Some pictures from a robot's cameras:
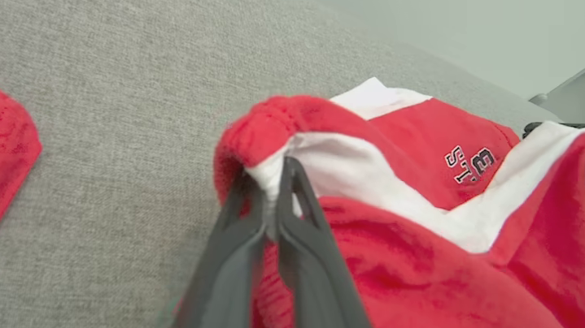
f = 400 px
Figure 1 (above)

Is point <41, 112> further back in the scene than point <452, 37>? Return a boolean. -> false
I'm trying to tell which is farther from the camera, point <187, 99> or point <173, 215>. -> point <187, 99>
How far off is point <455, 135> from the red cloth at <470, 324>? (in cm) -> 17.3 cm
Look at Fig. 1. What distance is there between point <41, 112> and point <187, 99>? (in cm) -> 6.5 cm
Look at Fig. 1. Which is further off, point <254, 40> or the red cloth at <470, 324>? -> point <254, 40>
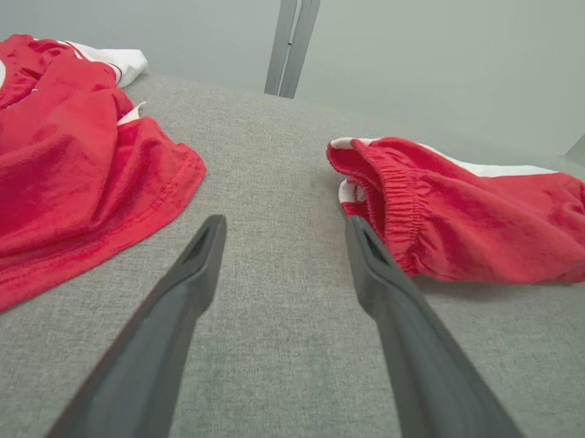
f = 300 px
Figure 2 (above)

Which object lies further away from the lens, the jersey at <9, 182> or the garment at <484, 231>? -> the garment
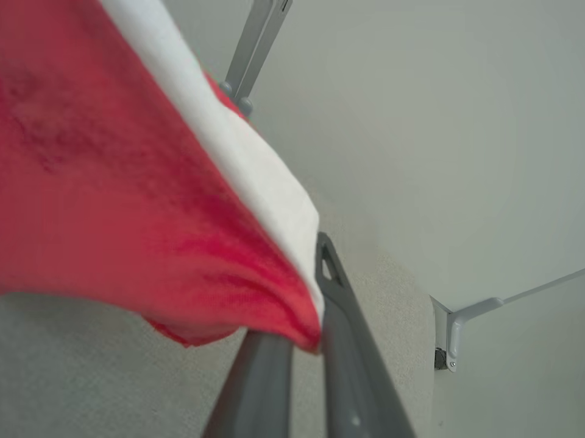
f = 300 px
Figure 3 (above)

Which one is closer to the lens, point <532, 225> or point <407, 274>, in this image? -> point <407, 274>
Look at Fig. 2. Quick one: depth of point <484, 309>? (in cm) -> 19.9 cm
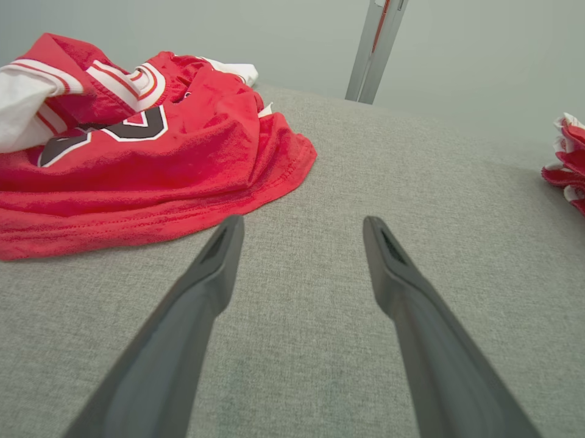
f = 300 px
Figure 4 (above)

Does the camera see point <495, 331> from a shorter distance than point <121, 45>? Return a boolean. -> true
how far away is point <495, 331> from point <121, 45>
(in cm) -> 89.5 cm
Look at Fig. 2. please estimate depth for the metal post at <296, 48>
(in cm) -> 64.2 cm
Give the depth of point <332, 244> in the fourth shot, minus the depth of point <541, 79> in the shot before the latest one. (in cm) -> -33.5 cm
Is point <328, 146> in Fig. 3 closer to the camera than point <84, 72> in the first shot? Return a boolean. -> false
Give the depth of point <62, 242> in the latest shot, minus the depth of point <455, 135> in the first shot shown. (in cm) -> -12.9 cm
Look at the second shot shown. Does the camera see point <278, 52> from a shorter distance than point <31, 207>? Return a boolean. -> false
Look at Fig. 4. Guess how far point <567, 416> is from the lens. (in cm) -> 15.8 cm
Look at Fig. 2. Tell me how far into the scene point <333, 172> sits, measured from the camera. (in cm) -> 26.3 cm
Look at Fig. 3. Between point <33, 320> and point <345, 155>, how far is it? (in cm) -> 69.5 cm
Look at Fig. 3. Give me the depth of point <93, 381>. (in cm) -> 24.5 cm
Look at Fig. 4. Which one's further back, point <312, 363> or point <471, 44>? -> point <471, 44>
